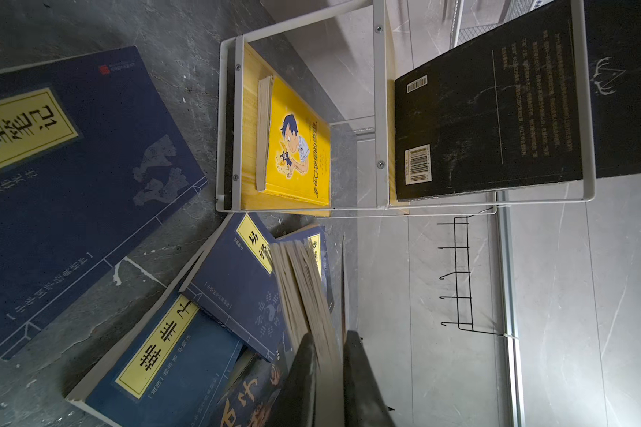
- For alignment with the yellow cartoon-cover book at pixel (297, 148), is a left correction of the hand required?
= yep
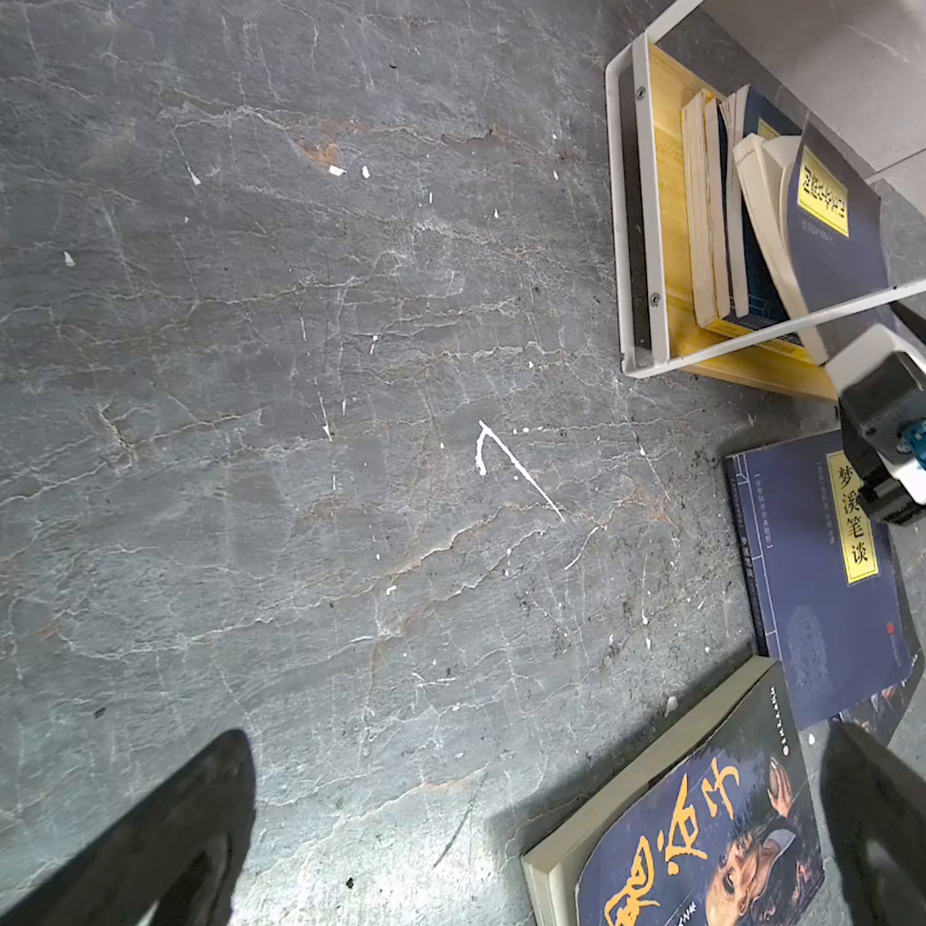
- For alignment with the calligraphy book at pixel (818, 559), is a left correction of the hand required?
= nope
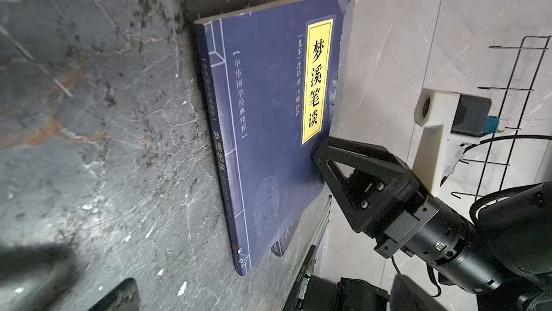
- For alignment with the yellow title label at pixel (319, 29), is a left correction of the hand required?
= nope
